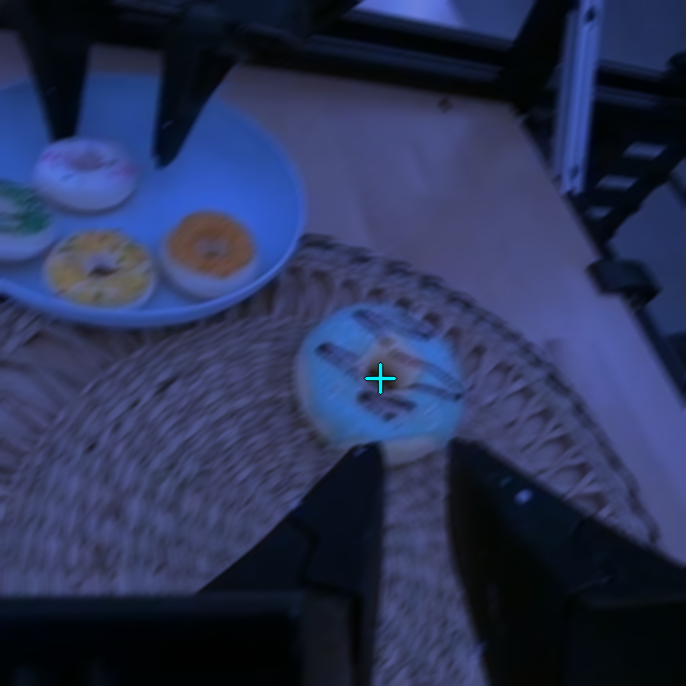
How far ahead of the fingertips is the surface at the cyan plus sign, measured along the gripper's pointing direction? 0.184 meters.
